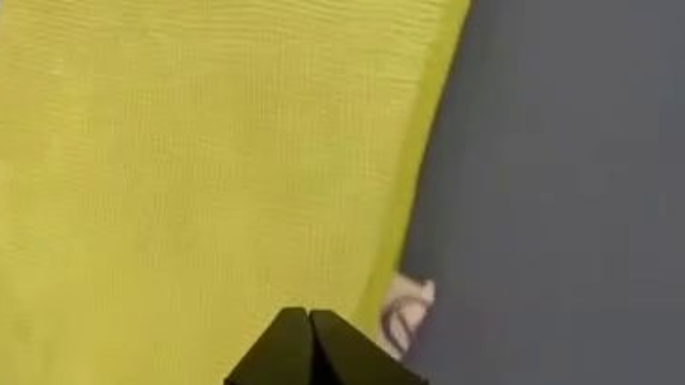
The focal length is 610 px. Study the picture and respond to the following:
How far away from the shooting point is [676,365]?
0.142 m

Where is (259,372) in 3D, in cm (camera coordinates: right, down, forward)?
(-1.1, 2.3, 7.5)

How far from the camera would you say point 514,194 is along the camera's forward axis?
6.18 inches

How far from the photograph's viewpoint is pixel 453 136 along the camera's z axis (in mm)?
163

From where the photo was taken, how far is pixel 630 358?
0.472ft

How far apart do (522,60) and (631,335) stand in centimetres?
7.1

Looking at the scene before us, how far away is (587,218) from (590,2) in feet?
0.175

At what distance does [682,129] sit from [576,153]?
0.022 meters

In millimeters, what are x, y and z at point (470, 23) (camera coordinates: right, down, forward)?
(32, -44, 168)

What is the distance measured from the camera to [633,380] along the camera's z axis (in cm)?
14.3

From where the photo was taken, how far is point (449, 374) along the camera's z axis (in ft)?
0.496

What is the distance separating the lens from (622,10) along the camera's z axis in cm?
16.0

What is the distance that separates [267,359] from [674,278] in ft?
0.347

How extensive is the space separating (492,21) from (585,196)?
0.166 ft

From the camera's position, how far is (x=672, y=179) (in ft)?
0.490

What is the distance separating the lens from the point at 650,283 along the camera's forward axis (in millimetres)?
146

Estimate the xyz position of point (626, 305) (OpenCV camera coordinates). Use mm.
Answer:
(63, 26, 146)

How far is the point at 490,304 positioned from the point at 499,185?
0.097 ft
